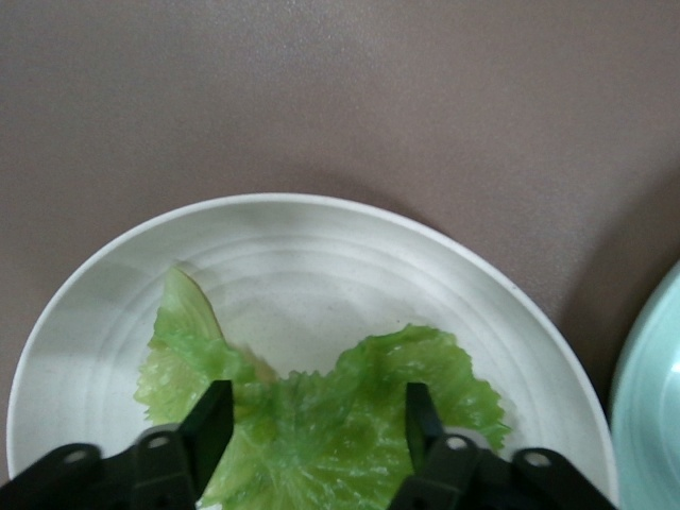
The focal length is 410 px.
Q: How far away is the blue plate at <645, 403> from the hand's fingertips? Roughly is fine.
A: 12 centimeters.
